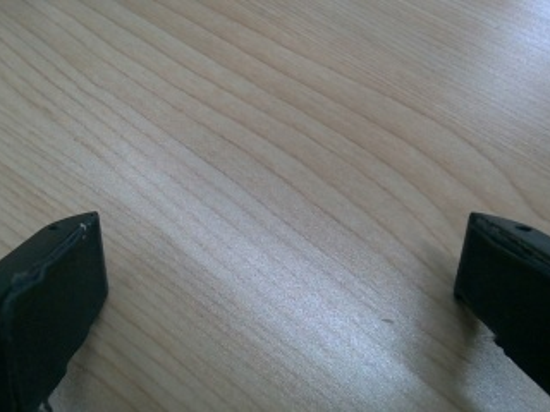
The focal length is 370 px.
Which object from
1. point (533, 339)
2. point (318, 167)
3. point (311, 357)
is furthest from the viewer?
point (318, 167)

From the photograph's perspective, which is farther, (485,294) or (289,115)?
(289,115)

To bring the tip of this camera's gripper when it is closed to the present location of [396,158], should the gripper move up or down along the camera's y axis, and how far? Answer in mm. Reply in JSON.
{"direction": "up", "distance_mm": 23}

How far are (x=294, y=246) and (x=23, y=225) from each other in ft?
0.259

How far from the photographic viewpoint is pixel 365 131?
125mm

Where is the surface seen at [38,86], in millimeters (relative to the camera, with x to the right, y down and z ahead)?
(-84, -43, 126)

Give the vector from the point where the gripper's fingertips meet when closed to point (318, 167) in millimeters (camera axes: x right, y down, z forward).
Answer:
(13, -21, 5)

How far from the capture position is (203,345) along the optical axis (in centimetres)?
9.2

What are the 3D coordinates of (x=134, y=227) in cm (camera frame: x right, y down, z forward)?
(-4.1, 0.6, 10.5)

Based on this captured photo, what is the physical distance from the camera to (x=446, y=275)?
0.104m

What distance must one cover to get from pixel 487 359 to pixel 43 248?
4.07 inches

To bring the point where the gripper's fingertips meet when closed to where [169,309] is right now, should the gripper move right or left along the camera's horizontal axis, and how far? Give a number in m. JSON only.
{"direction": "left", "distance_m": 0.028}

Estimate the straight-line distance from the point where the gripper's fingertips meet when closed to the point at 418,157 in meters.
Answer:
0.052

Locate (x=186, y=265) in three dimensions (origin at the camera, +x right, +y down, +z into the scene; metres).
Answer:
(-0.024, 0.016, 0.101)

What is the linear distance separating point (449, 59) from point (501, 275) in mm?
95

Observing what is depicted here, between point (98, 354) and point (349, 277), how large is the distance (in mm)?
68

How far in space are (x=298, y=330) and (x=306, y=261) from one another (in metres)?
0.019

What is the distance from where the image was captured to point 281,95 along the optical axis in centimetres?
13.0

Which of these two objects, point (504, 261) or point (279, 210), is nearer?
point (504, 261)

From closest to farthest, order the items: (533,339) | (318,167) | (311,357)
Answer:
1. (533,339)
2. (311,357)
3. (318,167)

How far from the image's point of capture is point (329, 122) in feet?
0.412

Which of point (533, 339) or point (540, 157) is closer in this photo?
point (533, 339)

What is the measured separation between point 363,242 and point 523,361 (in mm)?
44

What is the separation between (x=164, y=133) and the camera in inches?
4.73

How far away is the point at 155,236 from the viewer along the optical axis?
0.342ft

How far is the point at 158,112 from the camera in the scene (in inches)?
4.87

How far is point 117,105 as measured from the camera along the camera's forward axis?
0.407 ft
